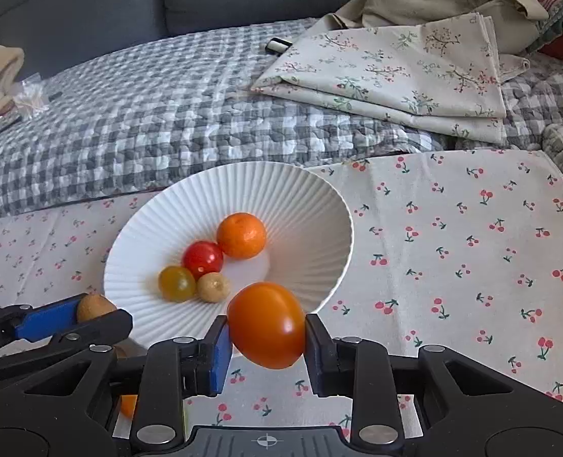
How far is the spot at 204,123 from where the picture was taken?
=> 0.447 m.
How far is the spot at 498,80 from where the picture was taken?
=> 0.378 m.
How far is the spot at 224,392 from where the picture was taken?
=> 0.258 m.
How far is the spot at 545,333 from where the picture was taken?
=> 0.227 m.
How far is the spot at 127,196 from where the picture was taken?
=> 0.446 m.
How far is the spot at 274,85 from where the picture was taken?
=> 0.439 m.
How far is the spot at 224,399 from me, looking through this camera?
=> 0.254 m.
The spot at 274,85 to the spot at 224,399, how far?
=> 0.352 m.
